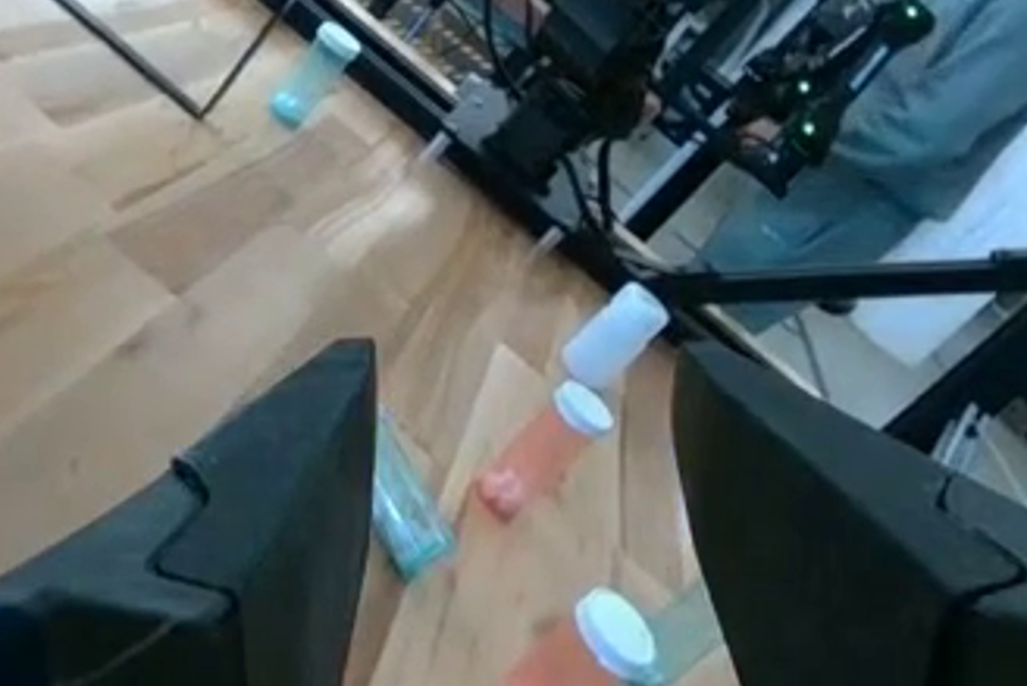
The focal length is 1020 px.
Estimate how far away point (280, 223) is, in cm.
50.3
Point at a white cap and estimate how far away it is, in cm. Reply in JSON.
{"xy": [615, 631], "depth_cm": 30.6}
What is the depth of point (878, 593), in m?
0.07
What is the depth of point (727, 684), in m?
0.45
